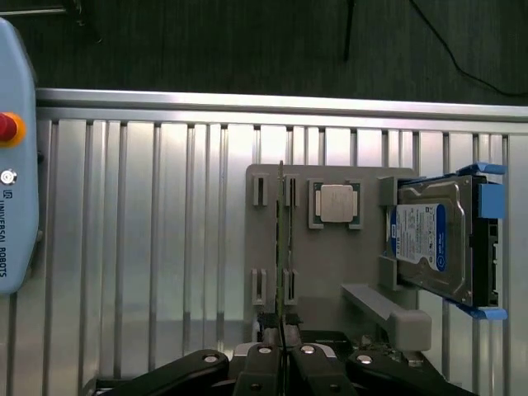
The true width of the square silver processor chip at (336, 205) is 5 cm.
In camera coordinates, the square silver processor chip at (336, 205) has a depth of 37 cm.
